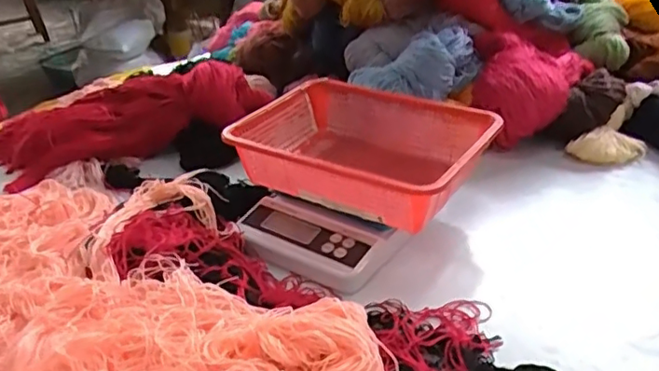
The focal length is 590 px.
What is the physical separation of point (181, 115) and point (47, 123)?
19.2 centimetres

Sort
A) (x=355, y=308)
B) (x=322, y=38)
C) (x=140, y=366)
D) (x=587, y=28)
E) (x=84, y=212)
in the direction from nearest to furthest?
(x=140, y=366) < (x=355, y=308) < (x=84, y=212) < (x=587, y=28) < (x=322, y=38)

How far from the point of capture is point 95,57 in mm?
2403

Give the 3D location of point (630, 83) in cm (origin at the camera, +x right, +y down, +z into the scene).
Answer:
(40.7, -13.8, 79.5)

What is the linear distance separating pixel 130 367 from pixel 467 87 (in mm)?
579

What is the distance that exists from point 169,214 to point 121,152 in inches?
10.33

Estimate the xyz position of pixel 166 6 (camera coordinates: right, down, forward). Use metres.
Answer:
(-0.734, -0.802, 2.661)

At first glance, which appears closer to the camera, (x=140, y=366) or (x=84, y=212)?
(x=140, y=366)

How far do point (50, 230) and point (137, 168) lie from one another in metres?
0.200

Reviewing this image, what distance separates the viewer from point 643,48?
81.5 cm

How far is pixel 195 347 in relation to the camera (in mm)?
423

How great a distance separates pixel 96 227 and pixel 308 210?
207 mm

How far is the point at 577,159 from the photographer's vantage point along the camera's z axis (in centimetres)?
74.6

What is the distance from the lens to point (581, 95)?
2.447 feet

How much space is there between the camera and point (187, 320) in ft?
1.450

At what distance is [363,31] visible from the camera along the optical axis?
0.828 metres

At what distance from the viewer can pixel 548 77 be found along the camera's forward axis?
2.401ft

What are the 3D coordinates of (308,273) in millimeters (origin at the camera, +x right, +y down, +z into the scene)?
(-20, 85, 562)

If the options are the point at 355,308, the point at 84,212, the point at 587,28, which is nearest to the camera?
the point at 355,308

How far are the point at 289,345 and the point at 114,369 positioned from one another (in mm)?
124

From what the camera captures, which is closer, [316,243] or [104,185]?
[316,243]

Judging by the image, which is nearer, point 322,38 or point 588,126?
point 588,126

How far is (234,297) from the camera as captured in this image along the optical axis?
1.575ft
